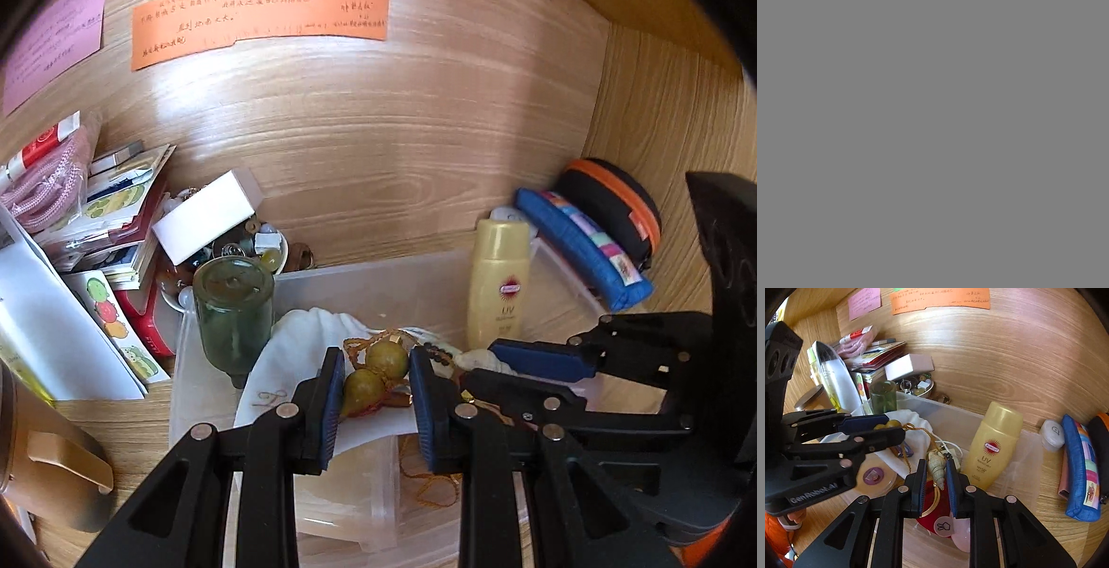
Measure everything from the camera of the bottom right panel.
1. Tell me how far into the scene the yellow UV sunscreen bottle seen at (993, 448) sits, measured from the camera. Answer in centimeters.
12.6 centimeters
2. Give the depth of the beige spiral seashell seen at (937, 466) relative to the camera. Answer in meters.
0.119 meters
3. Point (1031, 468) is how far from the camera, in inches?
6.0 inches
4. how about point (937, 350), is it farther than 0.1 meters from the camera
yes
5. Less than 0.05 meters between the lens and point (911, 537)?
no
